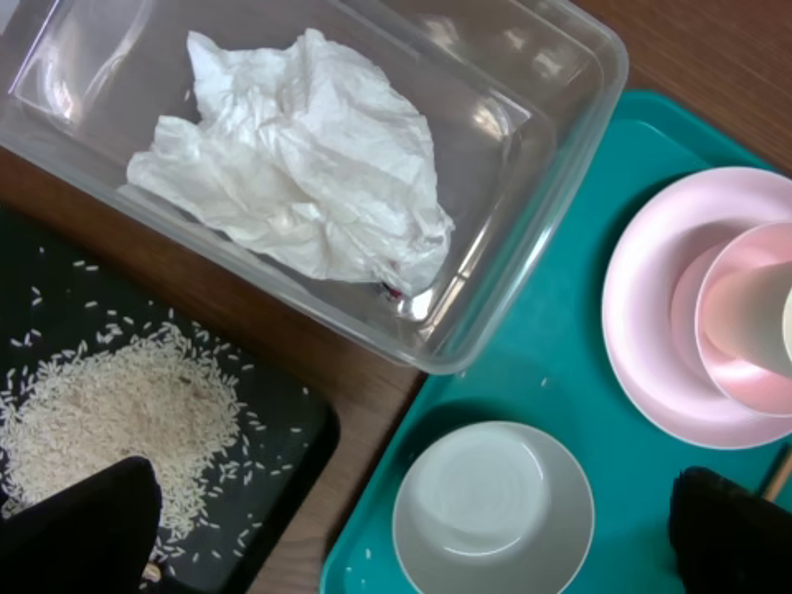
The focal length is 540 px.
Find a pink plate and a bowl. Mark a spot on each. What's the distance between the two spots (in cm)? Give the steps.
Pink plate: at (730, 198), depth ~ 36.2 cm
Bowl: at (494, 509), depth ~ 36.0 cm
Gap across the image ~ 26.4 cm
Depth gap = 36.2 - 36.0 = 0.2 cm
Distance = sqrt(gap across the image**2 + depth gap**2) = sqrt(26.4**2 + 0.2**2) = 26.4 cm
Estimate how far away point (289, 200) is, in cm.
29.2
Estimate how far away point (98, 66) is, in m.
0.324
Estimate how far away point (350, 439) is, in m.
0.352
